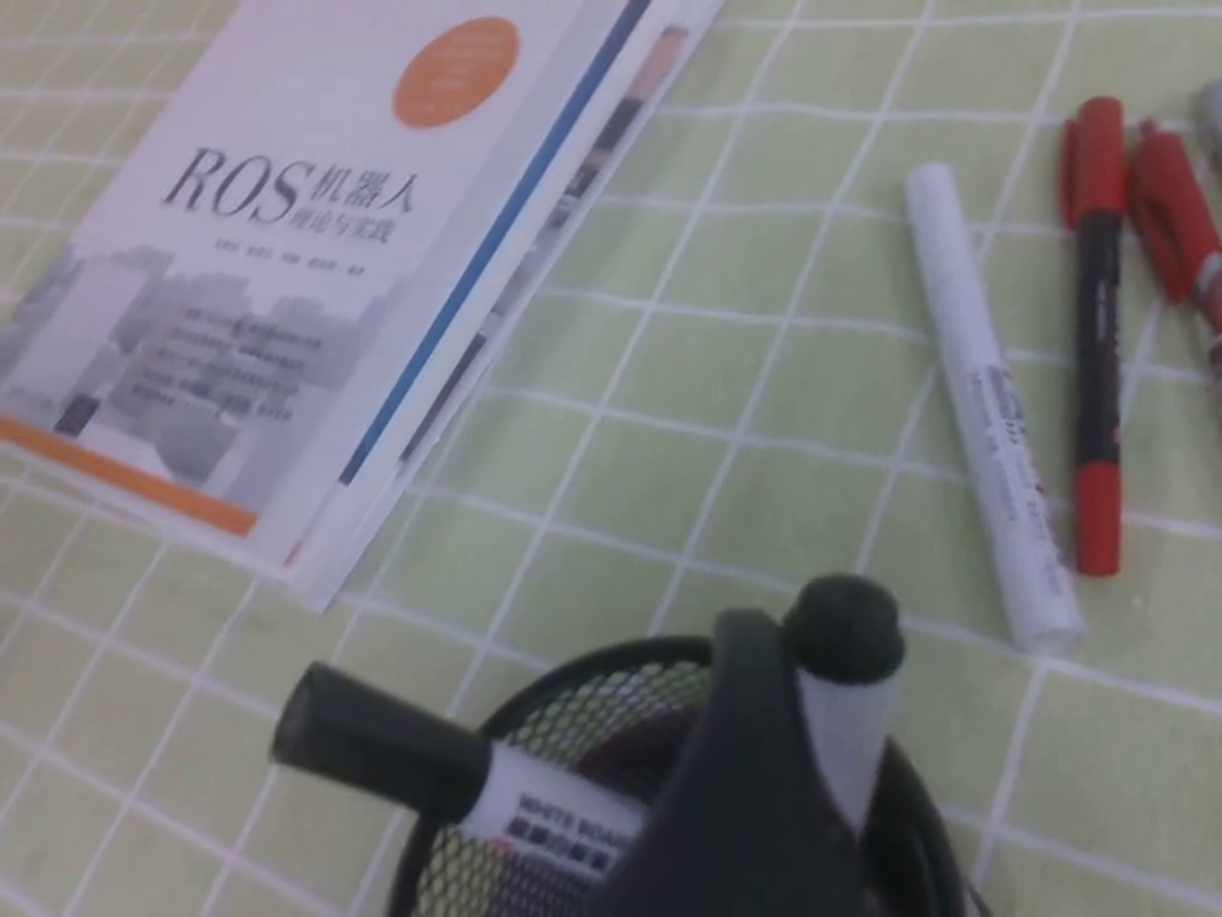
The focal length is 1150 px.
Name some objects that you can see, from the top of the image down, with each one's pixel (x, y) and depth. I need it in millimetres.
1. red pen: [1093, 188], 308 mm
2. red pen: [1169, 211], 296 mm
3. book: [270, 316], 388 mm
4. white marker pen: [1043, 616], 255 mm
5. white marker pen: [842, 633], 146 mm
6. whiteboard marker: [333, 725], 166 mm

